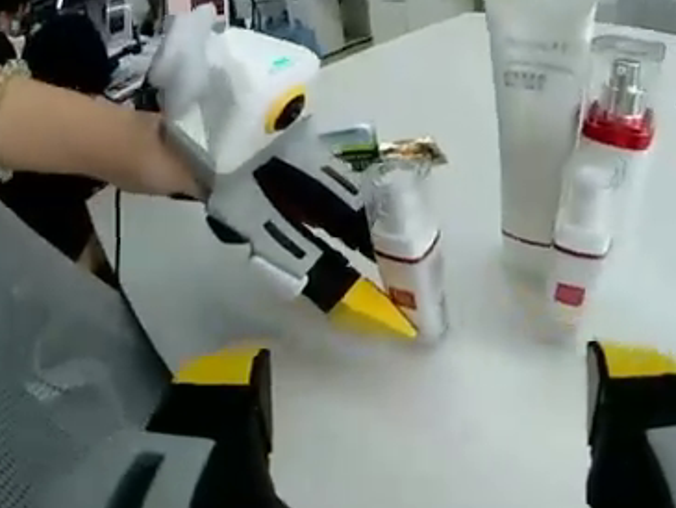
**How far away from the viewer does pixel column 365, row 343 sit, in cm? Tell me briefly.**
25.2 cm from the camera.

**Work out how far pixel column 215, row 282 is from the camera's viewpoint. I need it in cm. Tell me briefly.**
Somewhere near 33.2 cm.

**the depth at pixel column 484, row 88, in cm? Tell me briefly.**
50.9 cm from the camera.

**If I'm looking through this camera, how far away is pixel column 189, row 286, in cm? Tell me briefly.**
Somewhere near 33.7 cm.

